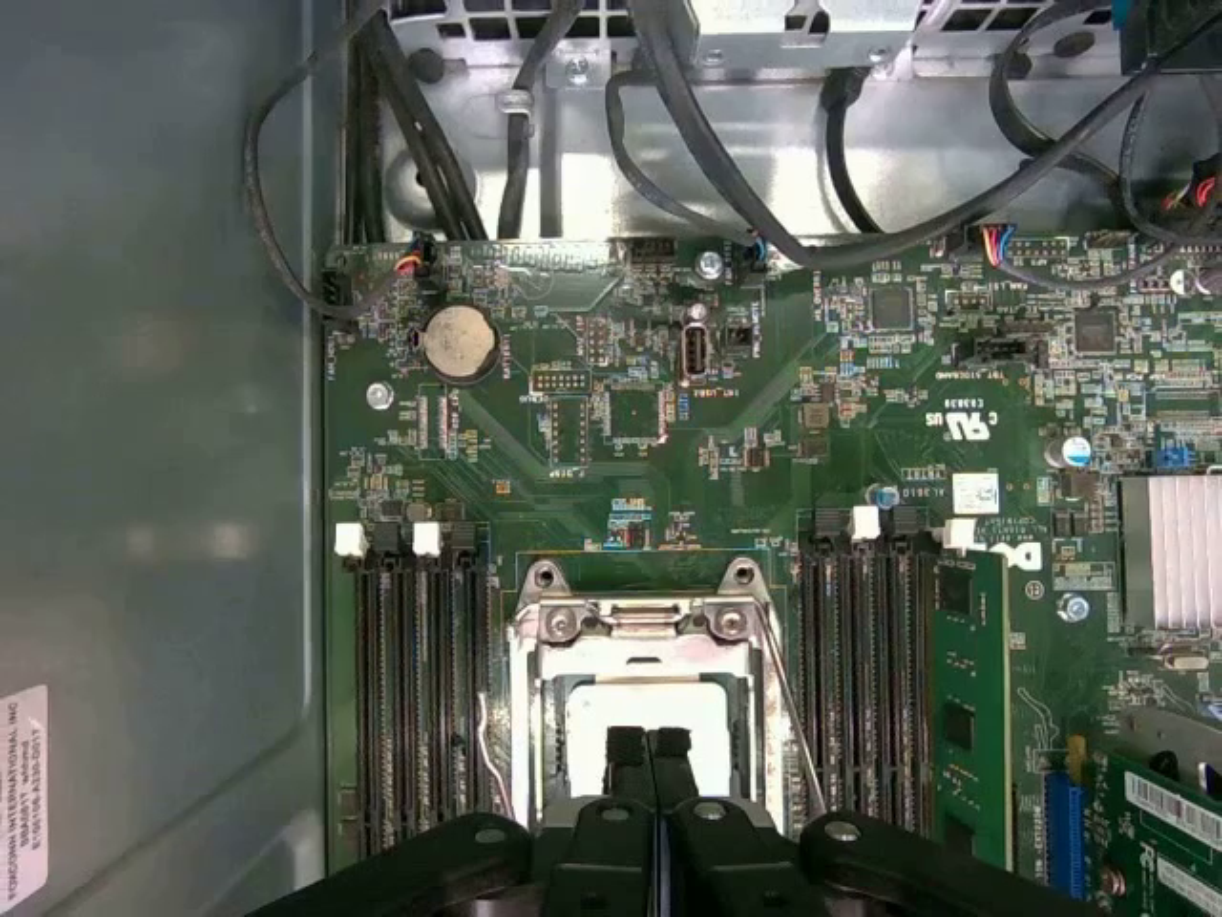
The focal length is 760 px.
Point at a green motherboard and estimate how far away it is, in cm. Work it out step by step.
Location: (923, 434)
Opposite edges: (330, 573), (1158, 578)
Size in pixels = √((1158 − 330)² + (578 − 573)²) = 828 px
Actual size ≈ 22.6 cm
Distance = focal length × actual size / size in pixels = 760 × 22.6 / 828 = 20.7 cm
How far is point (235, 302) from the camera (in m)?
0.173
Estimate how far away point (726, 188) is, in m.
0.173
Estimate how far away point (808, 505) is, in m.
0.214
